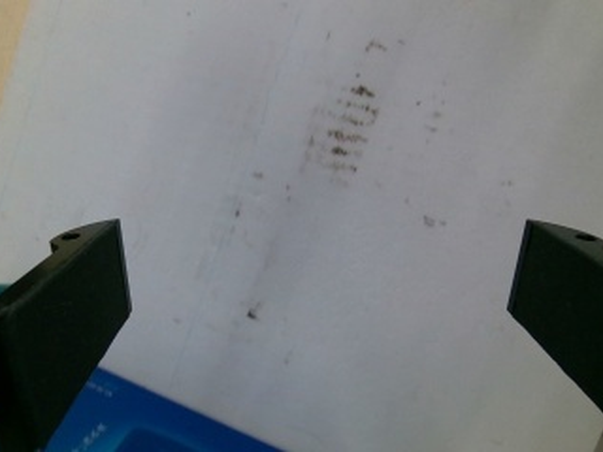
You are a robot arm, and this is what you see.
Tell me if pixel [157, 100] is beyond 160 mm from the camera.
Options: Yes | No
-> Yes
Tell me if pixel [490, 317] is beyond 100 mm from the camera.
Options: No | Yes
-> Yes
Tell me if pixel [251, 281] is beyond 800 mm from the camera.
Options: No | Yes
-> No
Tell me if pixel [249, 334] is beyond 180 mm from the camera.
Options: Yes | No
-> Yes
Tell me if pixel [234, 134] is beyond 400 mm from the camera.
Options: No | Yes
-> No
